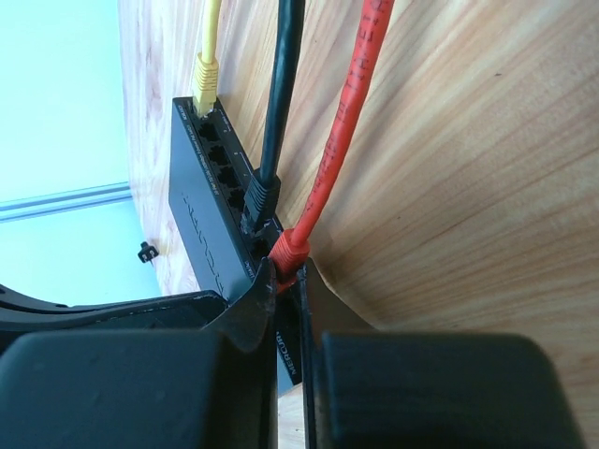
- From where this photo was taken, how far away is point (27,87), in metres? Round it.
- 0.47 m
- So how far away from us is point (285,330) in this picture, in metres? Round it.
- 0.14 m
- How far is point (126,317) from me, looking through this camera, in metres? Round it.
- 0.17 m
